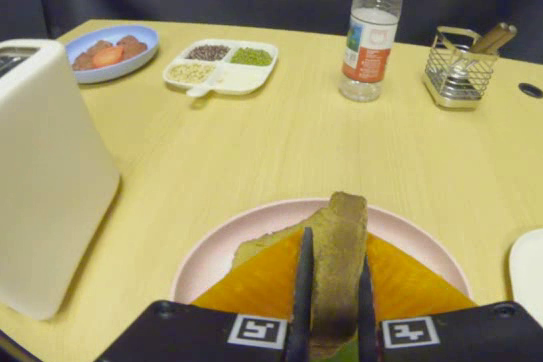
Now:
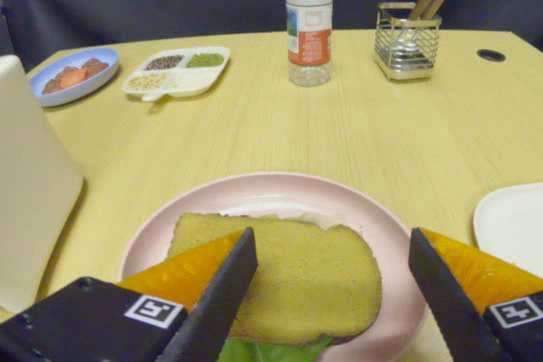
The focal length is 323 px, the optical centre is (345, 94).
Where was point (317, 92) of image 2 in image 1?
[366, 109]
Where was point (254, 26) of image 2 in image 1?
[301, 24]
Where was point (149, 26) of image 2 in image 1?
[189, 9]
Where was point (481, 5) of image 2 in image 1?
[524, 32]
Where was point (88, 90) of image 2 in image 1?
[124, 71]
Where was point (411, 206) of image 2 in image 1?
[455, 238]
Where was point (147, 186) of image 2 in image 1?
[188, 192]
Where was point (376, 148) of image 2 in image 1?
[423, 176]
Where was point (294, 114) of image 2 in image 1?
[344, 130]
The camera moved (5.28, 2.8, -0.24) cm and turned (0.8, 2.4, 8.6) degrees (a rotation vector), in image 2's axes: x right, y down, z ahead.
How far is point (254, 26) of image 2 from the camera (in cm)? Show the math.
Match in image 1: (301, 24)
Lens distortion: too large to triangulate
Depth: about 74.3 cm
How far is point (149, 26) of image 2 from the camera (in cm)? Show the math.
Match in image 1: (189, 9)
Lens distortion: too large to triangulate
Depth: about 68.2 cm
